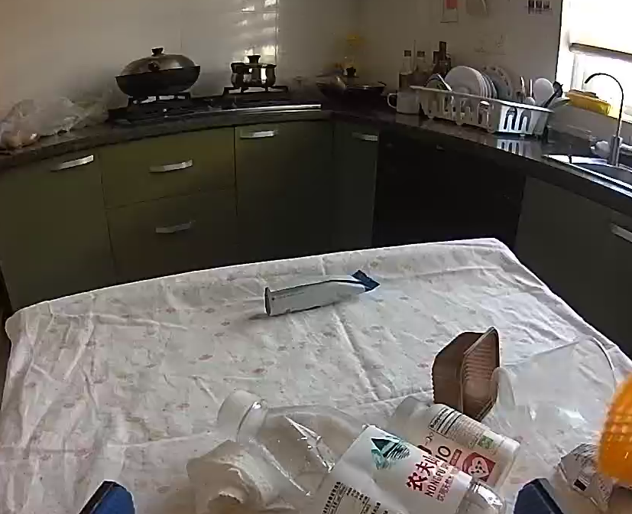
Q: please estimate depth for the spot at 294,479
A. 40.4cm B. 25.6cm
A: B. 25.6cm
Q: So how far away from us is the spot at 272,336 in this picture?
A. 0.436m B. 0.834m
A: A. 0.436m
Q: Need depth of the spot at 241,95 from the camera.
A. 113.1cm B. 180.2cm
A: B. 180.2cm
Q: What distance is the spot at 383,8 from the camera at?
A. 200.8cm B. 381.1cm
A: A. 200.8cm
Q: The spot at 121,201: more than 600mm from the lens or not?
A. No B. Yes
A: B. Yes
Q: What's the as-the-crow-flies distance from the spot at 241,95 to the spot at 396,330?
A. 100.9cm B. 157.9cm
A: B. 157.9cm
